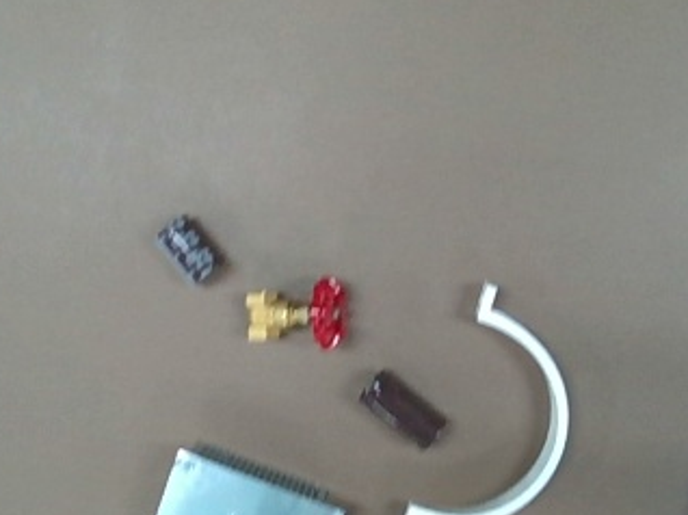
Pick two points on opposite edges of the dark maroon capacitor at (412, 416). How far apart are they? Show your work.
True size ≈ 6.3 cm
Edges: (371, 383), (438, 437)
Apparent size = √((438 − 371)² + (437 − 383)²) = 86 px
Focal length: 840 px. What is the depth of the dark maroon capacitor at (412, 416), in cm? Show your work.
Distance from the camera = focal length × true size / apparent size = 840 × 6.3 / 86 = 61.5 cm
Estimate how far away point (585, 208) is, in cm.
61.0
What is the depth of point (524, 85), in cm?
60.5
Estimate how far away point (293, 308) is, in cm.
61.1
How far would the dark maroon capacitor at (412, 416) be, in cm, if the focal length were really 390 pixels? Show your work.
Distance from the camera = focal length × true size / apparent size = 390 × 6.3 / 86 = 28.6 cm
